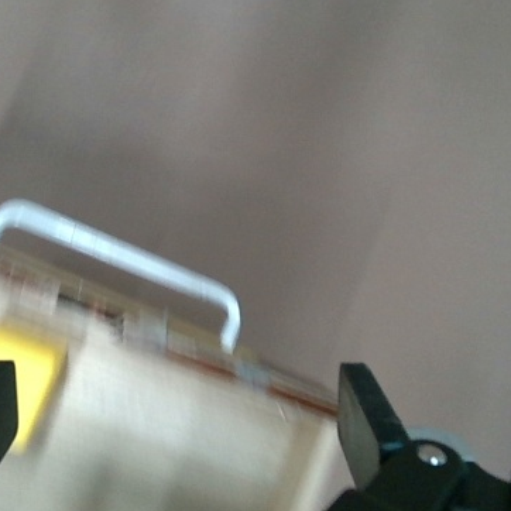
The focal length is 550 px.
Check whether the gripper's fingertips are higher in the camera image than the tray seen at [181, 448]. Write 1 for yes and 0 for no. 1
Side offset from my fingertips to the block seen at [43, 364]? left 10.9 centimetres
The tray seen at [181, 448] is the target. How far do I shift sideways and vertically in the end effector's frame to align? left 1.3 centimetres, then down 15.7 centimetres
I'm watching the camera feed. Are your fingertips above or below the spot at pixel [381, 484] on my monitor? above
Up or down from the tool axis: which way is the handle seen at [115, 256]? down
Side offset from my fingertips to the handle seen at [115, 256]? left 7.6 centimetres
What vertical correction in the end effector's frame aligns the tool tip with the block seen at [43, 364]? down 8.3 centimetres
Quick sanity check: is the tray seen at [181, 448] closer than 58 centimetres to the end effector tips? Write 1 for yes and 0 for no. 1
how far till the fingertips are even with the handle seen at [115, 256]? ~32.0 centimetres
